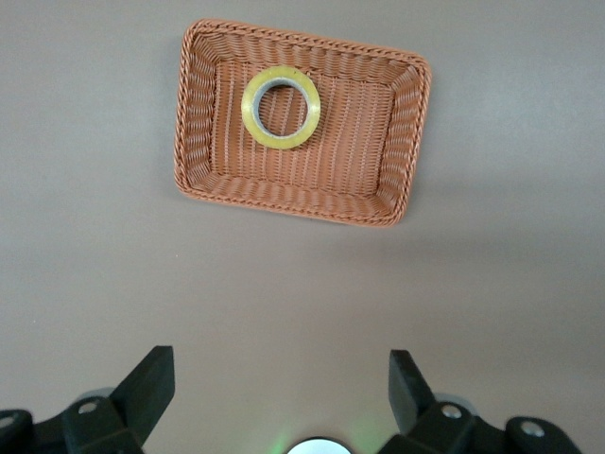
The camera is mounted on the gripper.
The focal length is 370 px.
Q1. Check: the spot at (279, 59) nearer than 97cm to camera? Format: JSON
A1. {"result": true}

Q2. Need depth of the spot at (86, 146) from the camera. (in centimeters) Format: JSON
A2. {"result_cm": 57.8}

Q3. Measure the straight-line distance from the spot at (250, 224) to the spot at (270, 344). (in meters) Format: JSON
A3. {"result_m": 0.217}

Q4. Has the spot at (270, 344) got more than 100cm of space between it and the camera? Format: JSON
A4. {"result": false}

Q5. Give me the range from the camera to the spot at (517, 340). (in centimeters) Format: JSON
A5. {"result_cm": 63.7}

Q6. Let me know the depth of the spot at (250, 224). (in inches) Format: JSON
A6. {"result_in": 23.7}

